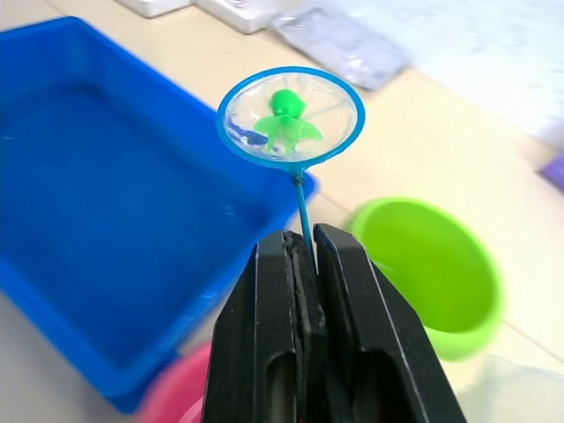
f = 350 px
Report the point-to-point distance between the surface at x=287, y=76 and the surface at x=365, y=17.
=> About 579 mm.
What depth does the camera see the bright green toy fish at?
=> About 172 mm.
